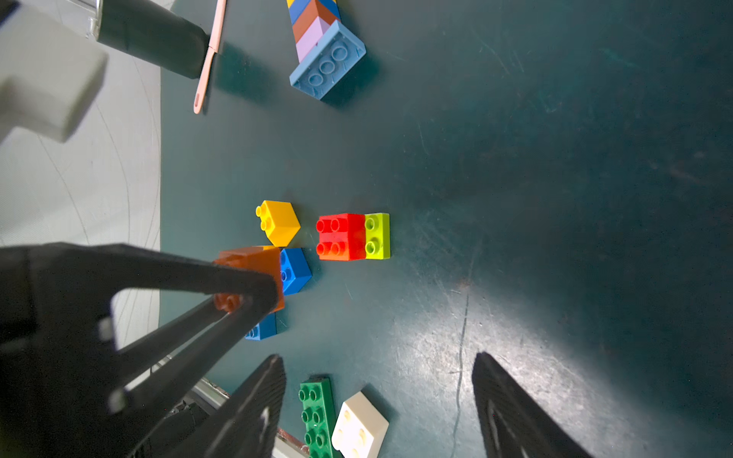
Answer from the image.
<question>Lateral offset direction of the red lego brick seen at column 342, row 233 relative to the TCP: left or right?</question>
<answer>left</answer>
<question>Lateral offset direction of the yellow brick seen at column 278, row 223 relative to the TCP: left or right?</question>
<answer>left</answer>
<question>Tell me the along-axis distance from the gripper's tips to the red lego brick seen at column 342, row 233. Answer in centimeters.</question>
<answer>approximately 11 centimeters</answer>
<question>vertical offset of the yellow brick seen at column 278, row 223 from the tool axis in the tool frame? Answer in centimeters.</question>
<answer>down 2 centimeters</answer>
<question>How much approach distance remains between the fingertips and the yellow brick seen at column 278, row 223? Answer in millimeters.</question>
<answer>approximately 162 millimeters</answer>
